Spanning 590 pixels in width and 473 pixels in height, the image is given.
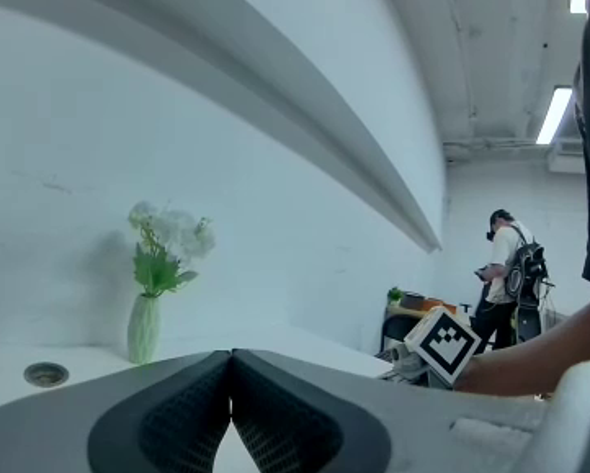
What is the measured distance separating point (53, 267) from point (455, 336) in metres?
0.57

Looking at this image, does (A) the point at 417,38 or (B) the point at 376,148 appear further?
(A) the point at 417,38

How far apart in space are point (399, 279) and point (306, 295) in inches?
57.67

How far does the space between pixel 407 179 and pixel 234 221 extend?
119.3 centimetres

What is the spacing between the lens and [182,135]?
18.29 inches

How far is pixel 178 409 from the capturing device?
6.5cm

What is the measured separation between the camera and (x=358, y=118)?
814mm

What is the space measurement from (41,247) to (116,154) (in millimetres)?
212

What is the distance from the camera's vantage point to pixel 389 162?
1.14 metres

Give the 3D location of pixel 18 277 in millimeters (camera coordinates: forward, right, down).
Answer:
(232, -419, 72)

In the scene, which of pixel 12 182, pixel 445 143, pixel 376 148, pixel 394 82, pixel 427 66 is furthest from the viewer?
pixel 445 143

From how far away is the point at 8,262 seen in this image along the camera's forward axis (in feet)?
0.72

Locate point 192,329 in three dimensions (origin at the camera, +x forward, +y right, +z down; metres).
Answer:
(0.520, -0.230, 0.221)

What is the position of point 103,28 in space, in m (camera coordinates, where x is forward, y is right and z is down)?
(0.290, -0.341, -0.407)

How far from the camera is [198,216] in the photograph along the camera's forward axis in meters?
0.52

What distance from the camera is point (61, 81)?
252 mm

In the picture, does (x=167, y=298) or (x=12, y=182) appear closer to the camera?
(x=12, y=182)

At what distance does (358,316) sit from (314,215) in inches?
30.48

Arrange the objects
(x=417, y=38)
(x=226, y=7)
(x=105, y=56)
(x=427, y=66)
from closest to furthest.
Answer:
1. (x=105, y=56)
2. (x=226, y=7)
3. (x=417, y=38)
4. (x=427, y=66)

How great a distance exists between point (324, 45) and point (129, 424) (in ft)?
2.77

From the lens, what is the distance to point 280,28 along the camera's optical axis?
46.4cm

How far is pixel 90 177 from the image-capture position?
32.2cm

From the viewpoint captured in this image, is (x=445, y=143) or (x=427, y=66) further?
(x=445, y=143)
